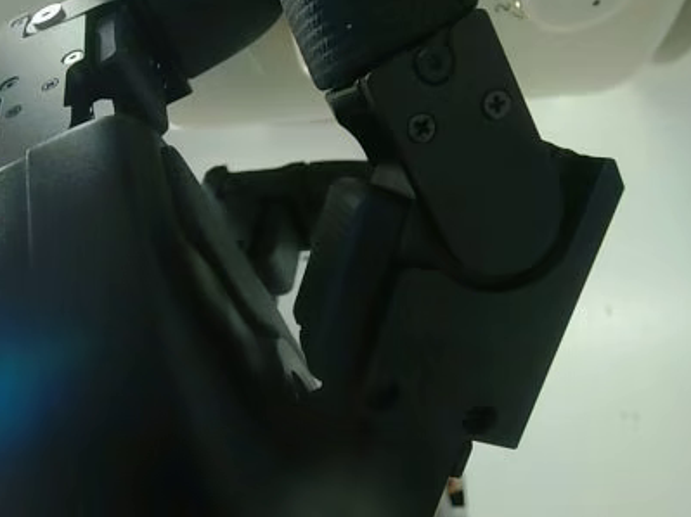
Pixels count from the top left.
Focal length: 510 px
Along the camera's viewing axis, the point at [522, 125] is 7.1 centimeters out.
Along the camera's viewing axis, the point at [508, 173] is 7.1 centimeters out.
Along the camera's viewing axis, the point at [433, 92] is 6.9 centimeters out.
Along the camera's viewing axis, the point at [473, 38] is 6.9 centimeters out.
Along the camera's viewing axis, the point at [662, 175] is 17.6 centimeters out.
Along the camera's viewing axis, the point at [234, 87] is 16.3 centimeters out.
